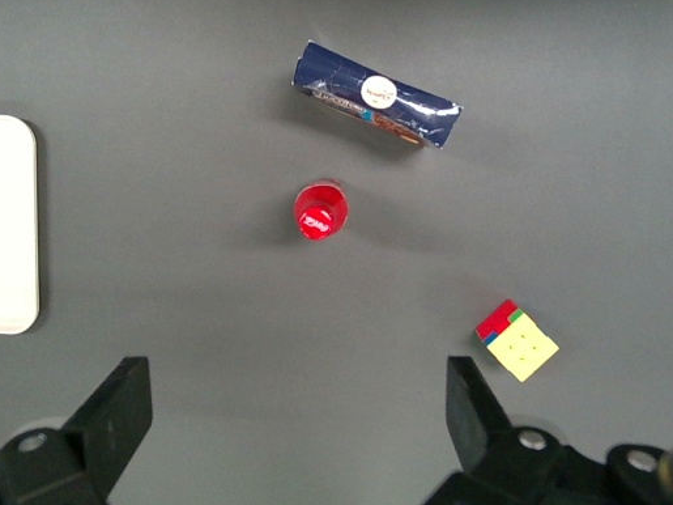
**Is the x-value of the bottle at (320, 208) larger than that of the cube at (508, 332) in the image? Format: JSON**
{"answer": "no"}

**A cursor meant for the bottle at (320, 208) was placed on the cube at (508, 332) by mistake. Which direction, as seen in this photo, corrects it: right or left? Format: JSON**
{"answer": "left"}

